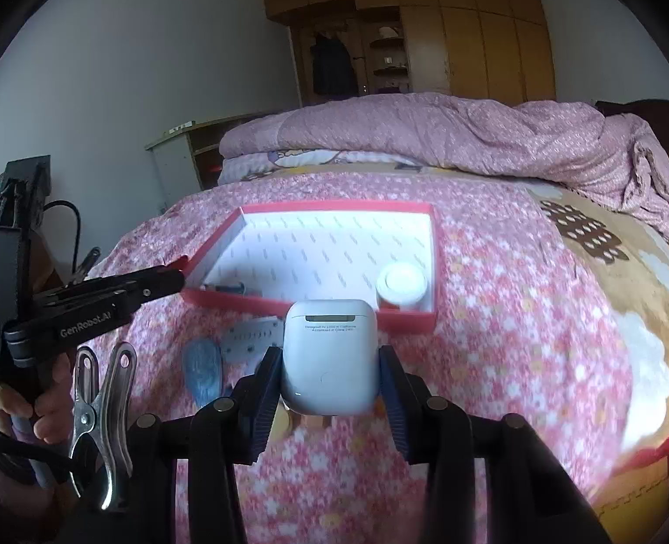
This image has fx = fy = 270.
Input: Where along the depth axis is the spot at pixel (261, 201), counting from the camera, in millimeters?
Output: about 521mm
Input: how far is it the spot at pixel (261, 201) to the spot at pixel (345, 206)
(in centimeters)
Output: about 24.0cm
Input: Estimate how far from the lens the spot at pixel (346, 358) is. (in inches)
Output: about 4.2in
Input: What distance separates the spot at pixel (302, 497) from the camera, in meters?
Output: about 0.136m
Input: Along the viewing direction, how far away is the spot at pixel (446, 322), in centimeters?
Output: about 22.4cm
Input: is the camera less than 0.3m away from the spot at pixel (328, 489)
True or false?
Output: true
